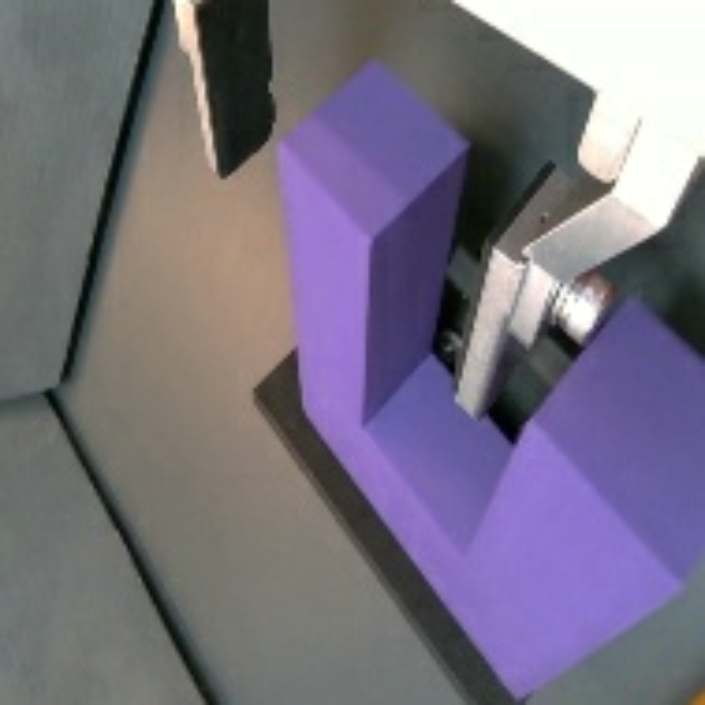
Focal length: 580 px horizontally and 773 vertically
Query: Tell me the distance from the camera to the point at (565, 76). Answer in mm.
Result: 186 mm
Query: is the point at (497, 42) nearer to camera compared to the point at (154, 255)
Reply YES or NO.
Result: YES
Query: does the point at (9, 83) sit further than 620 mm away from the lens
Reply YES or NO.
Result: NO
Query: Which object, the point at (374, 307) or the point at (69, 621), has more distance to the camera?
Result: the point at (69, 621)
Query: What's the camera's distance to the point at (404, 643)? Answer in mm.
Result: 236 mm
